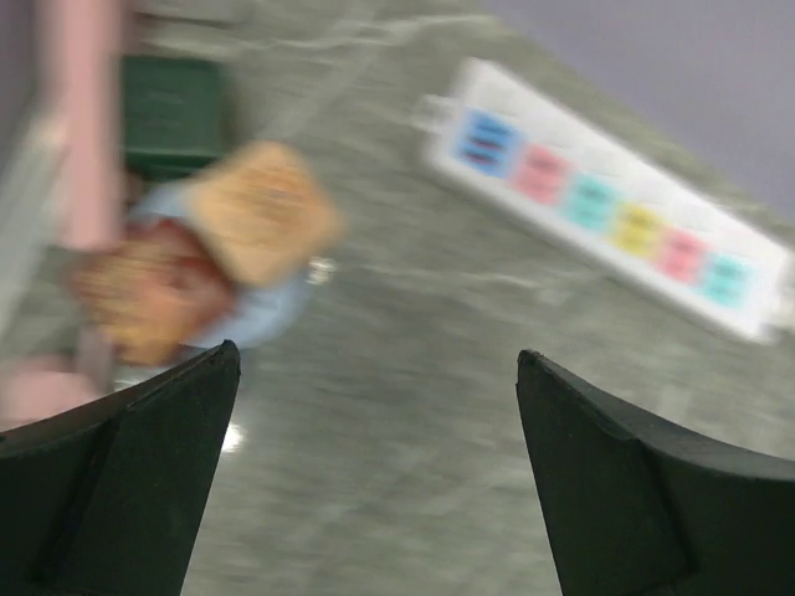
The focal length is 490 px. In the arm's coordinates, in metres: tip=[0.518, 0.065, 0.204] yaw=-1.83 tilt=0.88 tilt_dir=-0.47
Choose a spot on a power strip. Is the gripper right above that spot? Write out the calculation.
Power strip: pixel (503, 142)
Spot straight below the gripper: (322, 320)
Gap right in the picture ≈ 0.113 m
Gap up in the picture ≈ 0.119 m
Picture right, in the arm's axes = (cos(yaw), sin(yaw)) = (cos(-1.83), sin(-1.83)) = (-0.256, -0.967)
Picture up, in the arm's axes = (-sin(yaw), cos(yaw)) = (0.967, -0.256)
Move = gap right · picture right + gap up · picture up = 0.113 · (-0.256, -0.967) + 0.119 · (0.967, -0.256) = (0.086, -0.140) m
New position = tip + move = (0.518, 0.065) + (0.086, -0.140) = (0.604, -0.075) m
Distance to move = √(0.086² + (-0.140)²) = 0.164 m
Lined up (within 0.02 m)? 0.164 ≥ 0.02, so no
